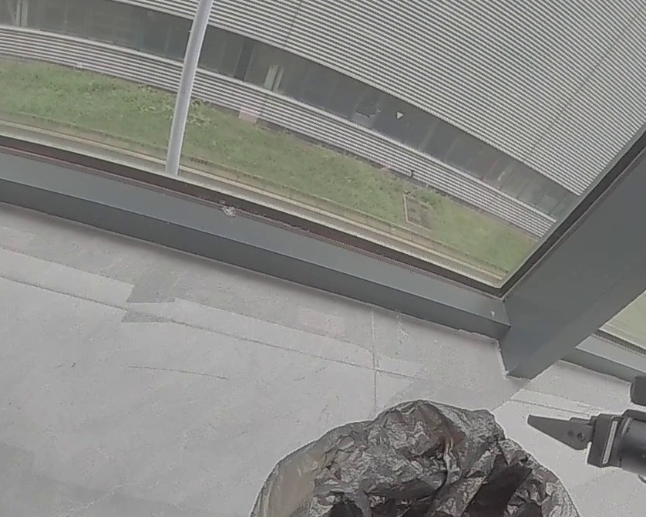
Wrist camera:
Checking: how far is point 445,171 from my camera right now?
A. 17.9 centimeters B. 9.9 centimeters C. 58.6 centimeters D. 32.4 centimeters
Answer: C. 58.6 centimeters
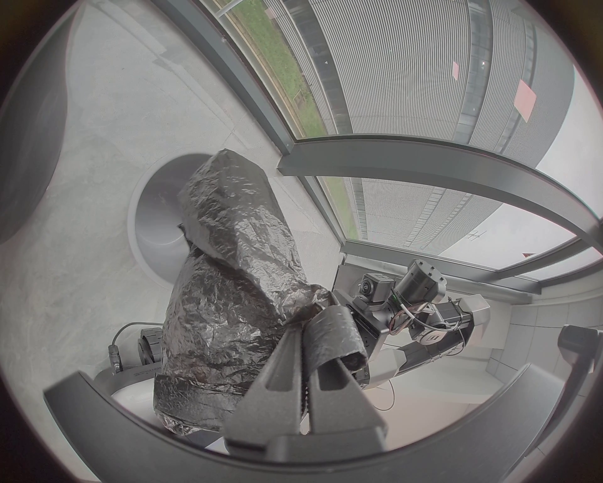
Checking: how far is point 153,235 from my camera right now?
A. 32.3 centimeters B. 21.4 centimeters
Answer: A. 32.3 centimeters
